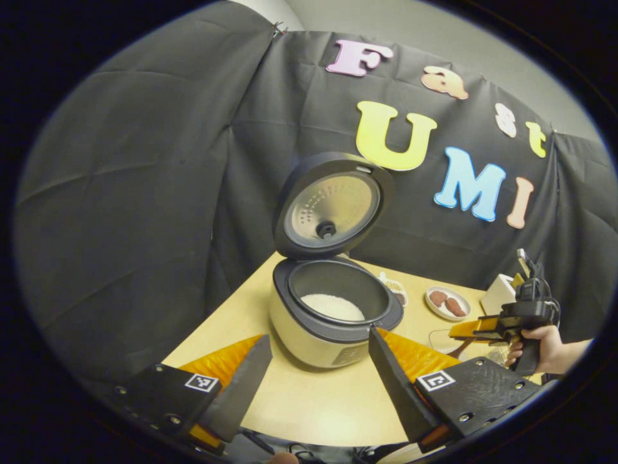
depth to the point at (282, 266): 0.444 meters
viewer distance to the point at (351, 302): 0.503 meters
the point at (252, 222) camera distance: 0.940 meters
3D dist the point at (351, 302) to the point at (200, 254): 0.682 meters
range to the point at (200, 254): 0.824 meters
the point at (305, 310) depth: 0.325 meters
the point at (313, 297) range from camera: 0.491 meters
